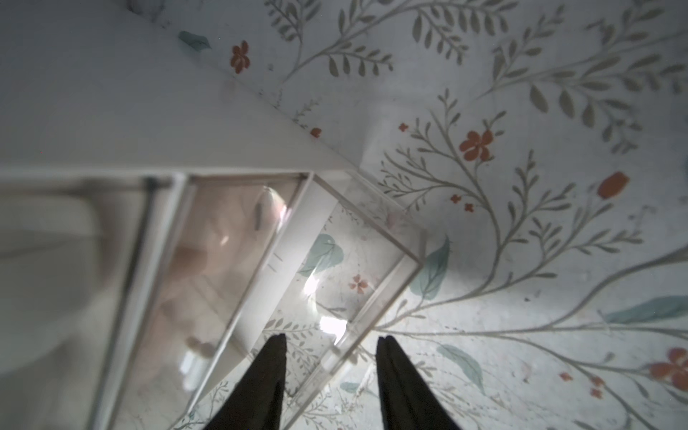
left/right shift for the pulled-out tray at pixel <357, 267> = Right 12 mm
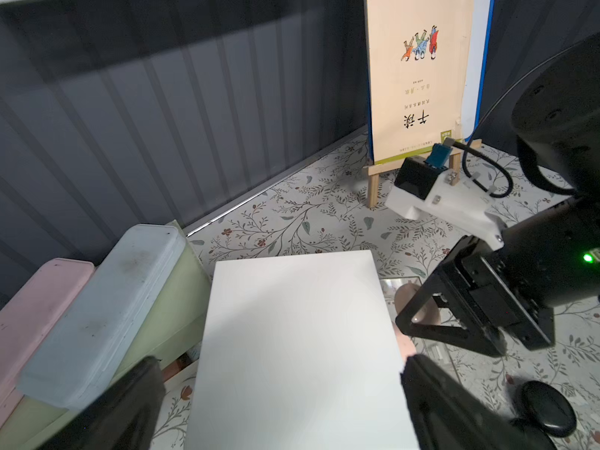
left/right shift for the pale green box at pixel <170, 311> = Left 129 mm
